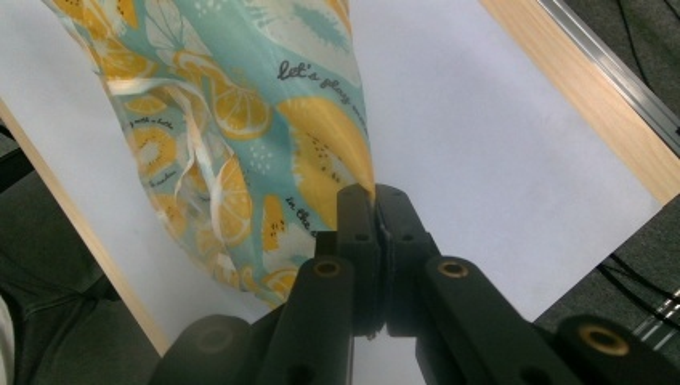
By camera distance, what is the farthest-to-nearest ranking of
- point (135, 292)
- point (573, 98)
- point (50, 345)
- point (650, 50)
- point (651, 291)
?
point (650, 50) > point (651, 291) > point (50, 345) > point (573, 98) > point (135, 292)

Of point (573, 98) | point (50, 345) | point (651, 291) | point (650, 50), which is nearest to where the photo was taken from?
point (573, 98)

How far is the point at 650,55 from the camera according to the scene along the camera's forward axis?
3.505 ft

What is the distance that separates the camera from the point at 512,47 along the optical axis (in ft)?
1.300

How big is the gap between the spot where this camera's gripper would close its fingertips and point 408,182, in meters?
0.274

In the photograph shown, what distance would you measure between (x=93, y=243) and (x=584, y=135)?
0.549 m

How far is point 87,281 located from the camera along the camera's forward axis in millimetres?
515

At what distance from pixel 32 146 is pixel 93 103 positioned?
0.081 metres

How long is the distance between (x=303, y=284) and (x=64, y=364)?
21.51 inches

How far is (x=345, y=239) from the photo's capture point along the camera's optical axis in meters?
0.082

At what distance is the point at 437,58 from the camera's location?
394 mm

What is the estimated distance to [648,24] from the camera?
108.1cm

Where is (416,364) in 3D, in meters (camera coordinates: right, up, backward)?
(0.080, -0.176, -0.355)

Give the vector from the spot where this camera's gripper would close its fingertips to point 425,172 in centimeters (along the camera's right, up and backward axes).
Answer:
(8.6, 3.1, -26.6)

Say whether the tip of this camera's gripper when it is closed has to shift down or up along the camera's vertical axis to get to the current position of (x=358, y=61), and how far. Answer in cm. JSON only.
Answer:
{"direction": "up", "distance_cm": 15.7}

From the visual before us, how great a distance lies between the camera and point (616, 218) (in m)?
0.371

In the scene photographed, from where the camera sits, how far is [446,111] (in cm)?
38.6

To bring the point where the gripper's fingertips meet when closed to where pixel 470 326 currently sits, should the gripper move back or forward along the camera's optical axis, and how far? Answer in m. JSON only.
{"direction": "back", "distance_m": 0.058}

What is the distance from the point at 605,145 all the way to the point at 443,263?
1.371ft

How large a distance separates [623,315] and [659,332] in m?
0.090

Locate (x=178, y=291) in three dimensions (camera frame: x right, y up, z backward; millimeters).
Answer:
(-167, -102, -362)

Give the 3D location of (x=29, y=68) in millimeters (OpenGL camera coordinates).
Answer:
(-350, 142, -391)

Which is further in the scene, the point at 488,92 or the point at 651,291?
the point at 651,291

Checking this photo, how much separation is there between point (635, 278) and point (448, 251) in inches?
38.44

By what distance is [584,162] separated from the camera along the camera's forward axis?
1.243ft

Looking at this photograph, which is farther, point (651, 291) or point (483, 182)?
point (651, 291)

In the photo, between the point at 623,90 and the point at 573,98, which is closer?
the point at 573,98
